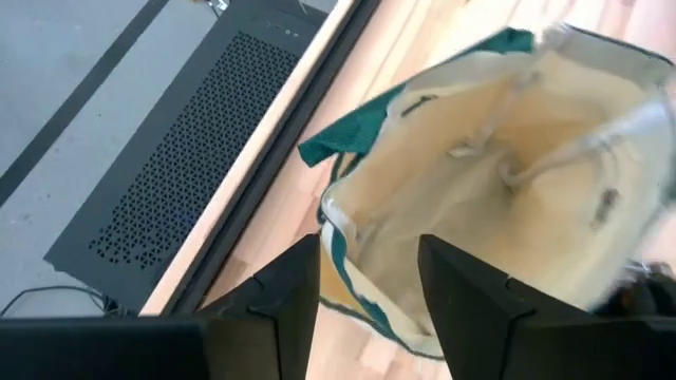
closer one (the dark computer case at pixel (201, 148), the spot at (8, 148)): the dark computer case at pixel (201, 148)
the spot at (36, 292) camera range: 1.05 m
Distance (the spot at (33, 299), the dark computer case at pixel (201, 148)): 1.01 m
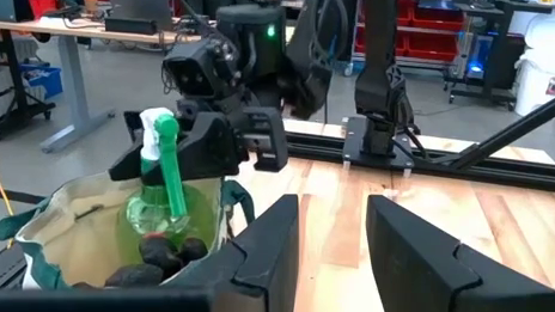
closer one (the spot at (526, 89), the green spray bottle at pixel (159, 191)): the green spray bottle at pixel (159, 191)
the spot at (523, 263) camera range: 0.48 m
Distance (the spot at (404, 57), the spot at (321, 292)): 4.23 m
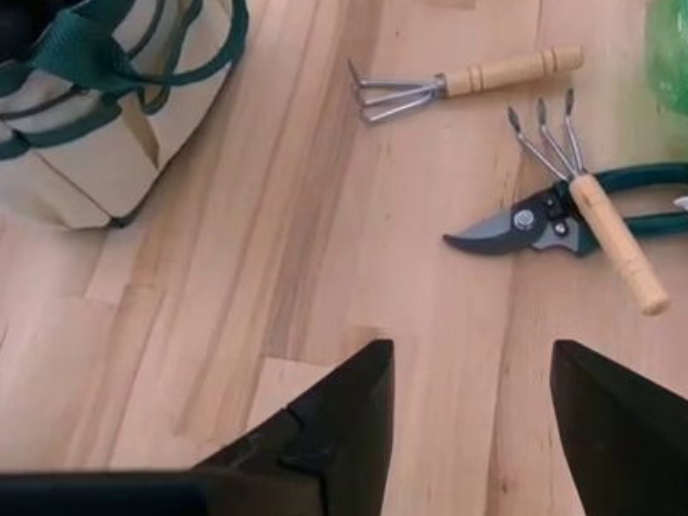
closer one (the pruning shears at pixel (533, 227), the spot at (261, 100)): the pruning shears at pixel (533, 227)
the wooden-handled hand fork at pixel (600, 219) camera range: 0.28 m
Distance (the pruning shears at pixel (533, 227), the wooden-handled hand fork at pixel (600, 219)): 0.04 m
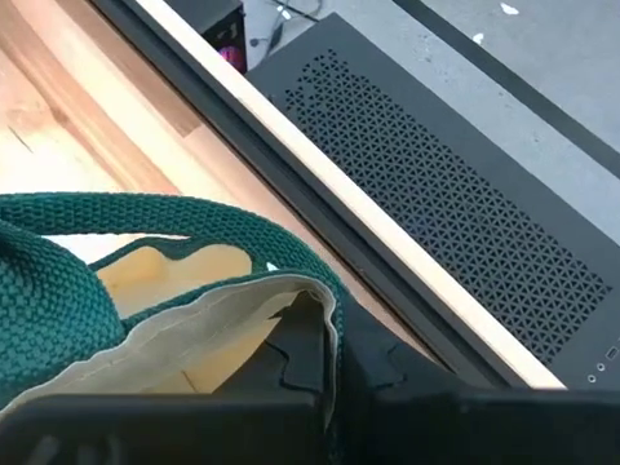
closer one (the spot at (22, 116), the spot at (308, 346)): the spot at (308, 346)
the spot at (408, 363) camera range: 0.07 m
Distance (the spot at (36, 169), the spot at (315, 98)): 0.31 m
